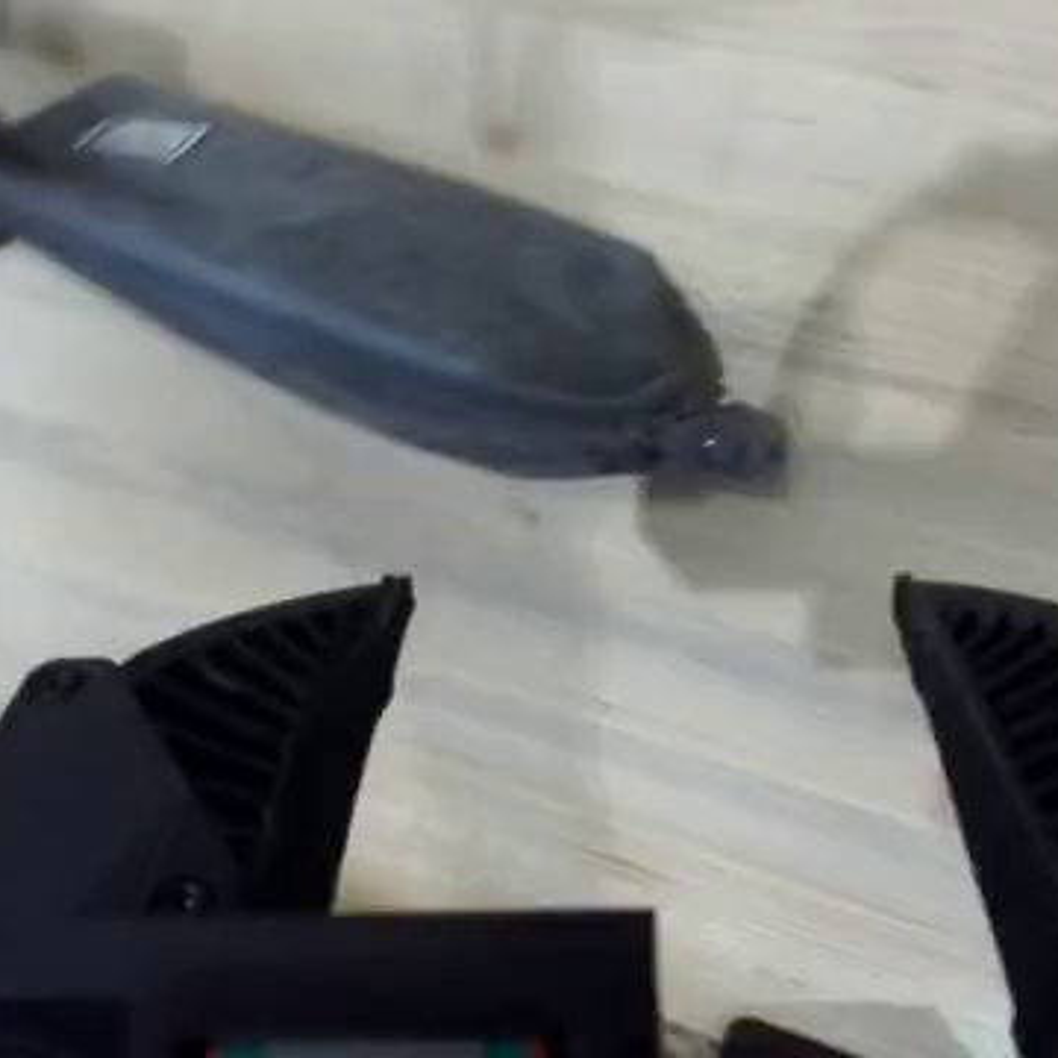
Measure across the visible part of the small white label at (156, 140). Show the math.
Actual span ≈ 3.3 cm
Edge pixels: (87, 134), (195, 144)
Span in pixels = sqrt((195 - 87)^2 + (144 - 134)^2) = 108 px
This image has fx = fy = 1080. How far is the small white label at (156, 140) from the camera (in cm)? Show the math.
Distance = focal length * actual span / span in pixels = 1080 * 3.3 / 108 = 33.0 cm
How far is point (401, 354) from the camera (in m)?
0.294
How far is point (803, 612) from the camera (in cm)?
37.2
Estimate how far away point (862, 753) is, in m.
0.378
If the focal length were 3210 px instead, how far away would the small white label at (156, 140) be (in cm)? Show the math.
Distance = focal length * actual span / span in pixels = 3210 * 3.3 / 108 = 98.1 cm
